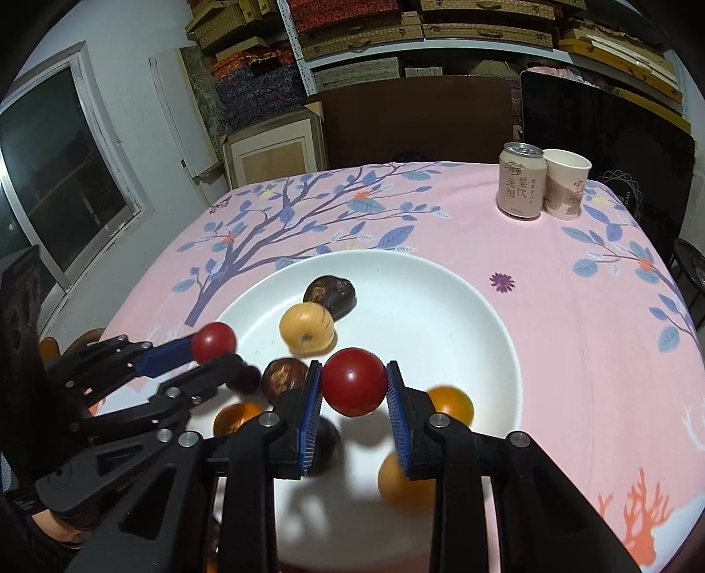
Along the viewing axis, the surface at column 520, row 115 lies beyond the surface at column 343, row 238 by 39.9 cm.
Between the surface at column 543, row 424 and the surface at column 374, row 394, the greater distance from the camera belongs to the surface at column 543, row 424.
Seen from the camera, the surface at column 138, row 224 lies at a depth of 97.8 cm.
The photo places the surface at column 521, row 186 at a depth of 26.1 cm.
